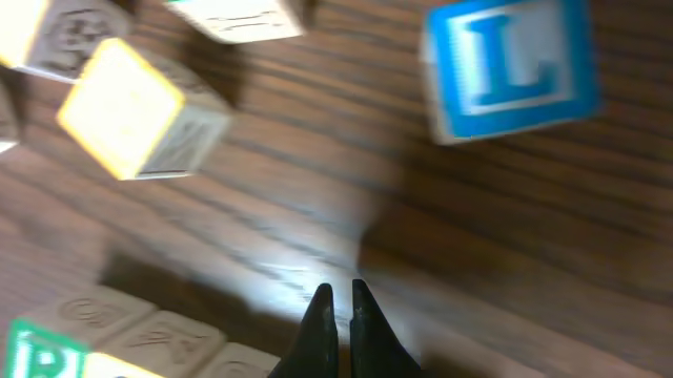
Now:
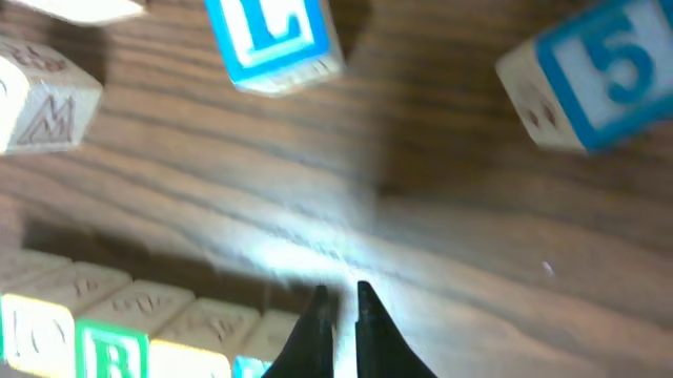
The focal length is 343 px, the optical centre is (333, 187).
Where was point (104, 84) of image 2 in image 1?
[236, 112]
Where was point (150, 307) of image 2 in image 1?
out of view
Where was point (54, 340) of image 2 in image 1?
out of view
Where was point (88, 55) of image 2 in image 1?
[223, 77]
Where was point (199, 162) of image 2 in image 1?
[336, 213]
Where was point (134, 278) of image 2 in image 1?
[228, 341]
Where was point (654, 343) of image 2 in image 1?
out of view
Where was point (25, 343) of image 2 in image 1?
out of view
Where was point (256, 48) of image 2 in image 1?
[495, 99]
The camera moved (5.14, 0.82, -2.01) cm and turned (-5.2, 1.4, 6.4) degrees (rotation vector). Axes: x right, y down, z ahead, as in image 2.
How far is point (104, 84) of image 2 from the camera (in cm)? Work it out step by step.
Same point in image 1: (236, 112)
Lens distortion: small
With the camera's turn undone = (236, 112) rotated by (5.2, -1.4, -6.4) degrees = (215, 90)
Shift in x = 215 − 104 = 111 px
Pixels from centre = 215 − 333 = -118 px
Depth = (focal length × move right − pixels from centre × move ahead) / shift = (343 × 5.14 − (-118) × (-2.01)) / 111 = (1763.02 − 237.18) / 111 = 1525.84 / 111 = 13.7 cm
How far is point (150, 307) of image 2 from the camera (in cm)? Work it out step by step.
Same point in image 1: out of view, so can't triangulate
Depth ≈ 13.0 cm
